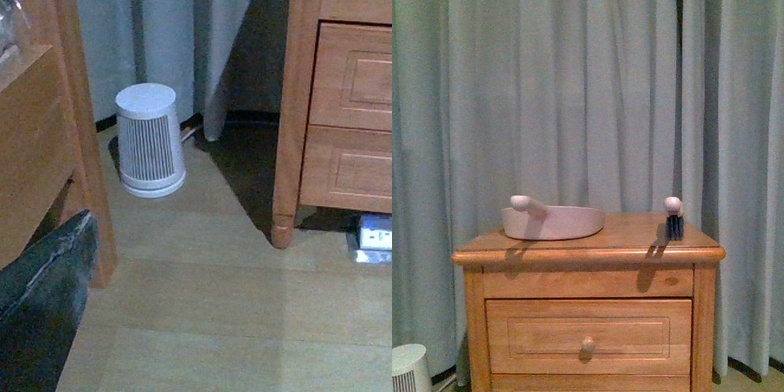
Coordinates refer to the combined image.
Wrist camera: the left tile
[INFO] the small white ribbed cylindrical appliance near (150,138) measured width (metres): 0.120
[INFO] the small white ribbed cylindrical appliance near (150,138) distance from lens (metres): 0.880
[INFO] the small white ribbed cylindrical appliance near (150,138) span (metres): 0.226
